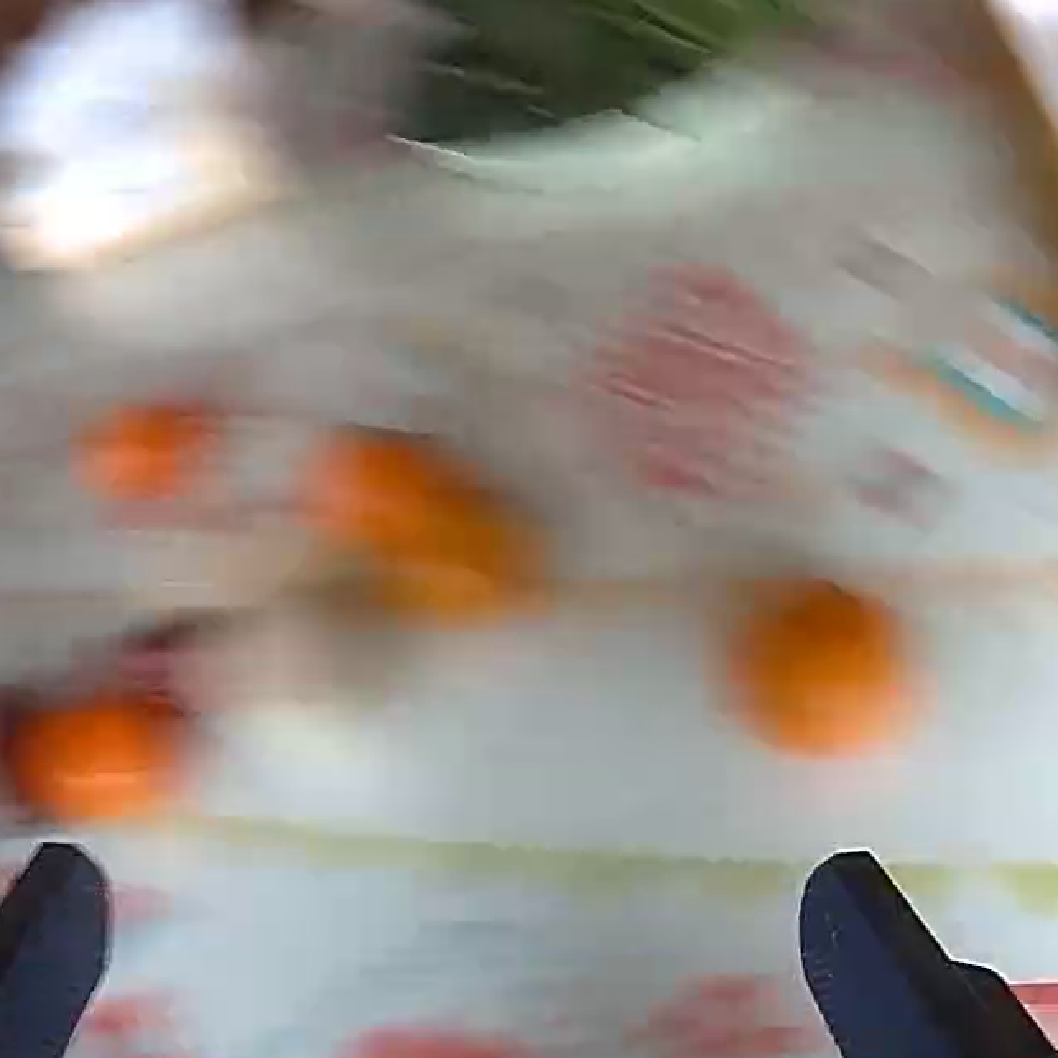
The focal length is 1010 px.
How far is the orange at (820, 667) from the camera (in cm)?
20.1
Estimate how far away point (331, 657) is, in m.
0.231
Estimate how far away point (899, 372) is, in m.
0.255
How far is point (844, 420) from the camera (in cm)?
25.2
